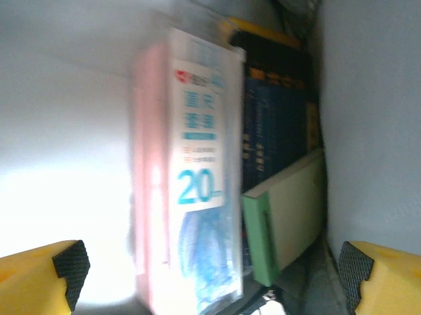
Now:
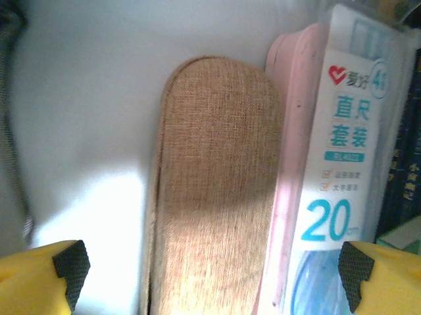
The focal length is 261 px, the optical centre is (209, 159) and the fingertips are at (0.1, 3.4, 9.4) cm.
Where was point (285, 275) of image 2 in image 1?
[169, 237]
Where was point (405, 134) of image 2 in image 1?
[250, 124]
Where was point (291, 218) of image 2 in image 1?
[165, 188]
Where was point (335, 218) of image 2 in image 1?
[201, 184]
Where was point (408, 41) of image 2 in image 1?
[234, 55]
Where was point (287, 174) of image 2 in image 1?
[154, 152]
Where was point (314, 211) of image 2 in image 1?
[183, 179]
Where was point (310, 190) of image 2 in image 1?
[176, 163]
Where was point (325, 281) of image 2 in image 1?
[204, 234]
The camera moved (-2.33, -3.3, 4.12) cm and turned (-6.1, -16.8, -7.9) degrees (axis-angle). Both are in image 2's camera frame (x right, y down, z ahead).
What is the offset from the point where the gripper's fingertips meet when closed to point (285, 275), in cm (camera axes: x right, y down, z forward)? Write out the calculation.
Same point in image 1: (169, 237)
Lens distortion: small
Corrected for the turn = (169, 237) rotated by (6.1, 16.8, 7.9) degrees = (238, 206)
Parallax in y = 206 − 275 = -69 px
Pixels from centre = 206 − 159 = 47 px
Depth = (focal length × move down − pixels from centre × move ahead) / parallax = (261 × (-3.3) − 47 × 4.12) / (-69) = (-861.3 − 193.64) / (-69) = -1054.94 / (-69) = 15.3 cm
Right of the camera ≈ 4.5 cm
Down from the camera ≈ 7.0 cm
From the fingertips = (right, down, depth) − fingertips = (4.5, 7.0, 15.3) − (0.1, 3.4, 9.4) = (4.4, 3.6, 5.9) cm
Is that point where the fingertips would close? no
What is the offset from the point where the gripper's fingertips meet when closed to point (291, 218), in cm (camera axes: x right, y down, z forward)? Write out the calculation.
Same point in image 1: (165, 188)
Lens distortion: small
Corrected for the turn = (165, 188) rotated by (6.1, 16.8, 7.9) degrees = (240, 159)
Parallax in y = 159 − 218 = -59 px
Pixels from centre = 159 − 159 = 0 px
Depth = (focal length × move down − pixels from centre × move ahead) / parallax = (261 × (-3.3) − 0 × 4.12) / (-59) = (-861.3 − 0) / (-59) = -861.3 / (-59) = 14.6 cm
Right of the camera = (x − centre x) × depth / focal length = (291 − 209) × 14.6 / 261 = 4.6 cm
Down from the camera = (y − centre y) × depth / focal length = (218 − 159) × 14.6 / 261 = 3.3 cm
From the fingertips = (right, down, depth) − fingertips = (4.6, 3.3, 14.6) − (0.1, 3.4, 9.4) = (4.5, -0.1, 5.2) cm
Is that point where the fingertips would close? no
